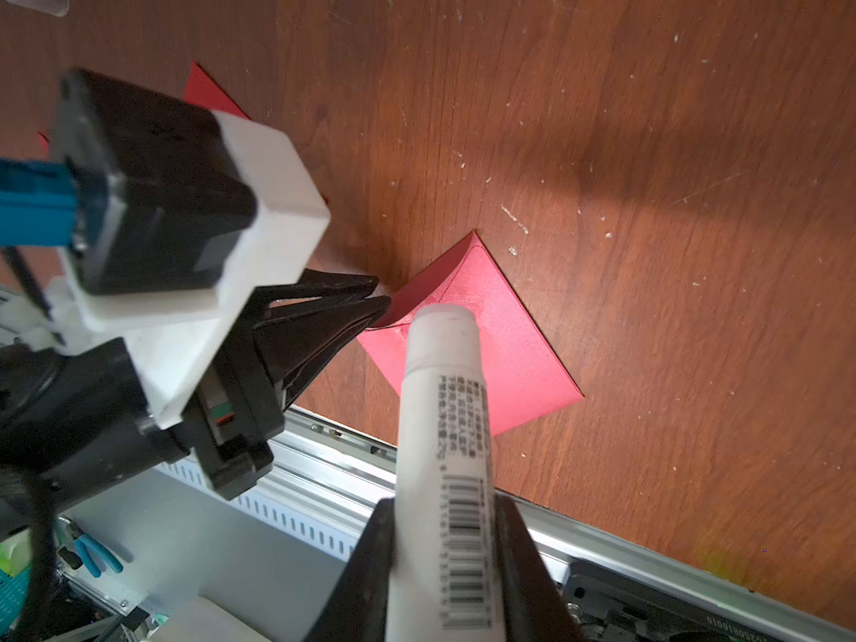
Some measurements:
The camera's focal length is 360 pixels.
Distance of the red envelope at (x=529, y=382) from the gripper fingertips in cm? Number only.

12.6

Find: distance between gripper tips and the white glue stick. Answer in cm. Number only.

2.4

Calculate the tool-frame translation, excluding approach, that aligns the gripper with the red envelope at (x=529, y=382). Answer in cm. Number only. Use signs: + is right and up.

4.5, -3.9

